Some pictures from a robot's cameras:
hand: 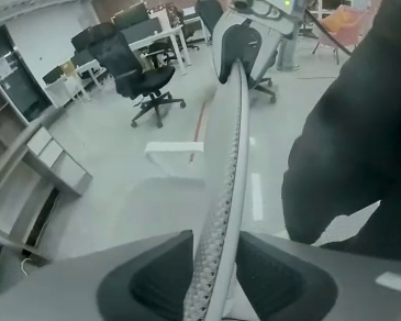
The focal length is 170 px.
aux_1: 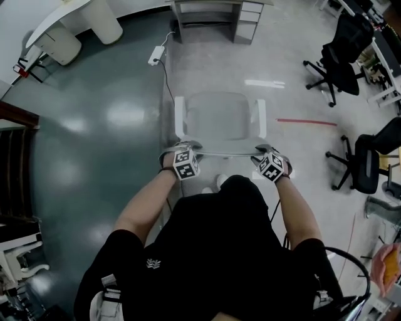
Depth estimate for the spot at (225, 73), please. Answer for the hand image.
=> About 9.4 inches from the camera.
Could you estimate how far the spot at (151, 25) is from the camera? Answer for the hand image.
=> Maybe 69.1 inches.
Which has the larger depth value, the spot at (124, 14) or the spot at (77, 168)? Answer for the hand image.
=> It's the spot at (124, 14).
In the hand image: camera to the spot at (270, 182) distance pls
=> About 34.3 inches from the camera.
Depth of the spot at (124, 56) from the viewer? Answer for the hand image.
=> About 51.5 inches.
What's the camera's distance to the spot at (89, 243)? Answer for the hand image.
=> Roughly 35.5 inches.
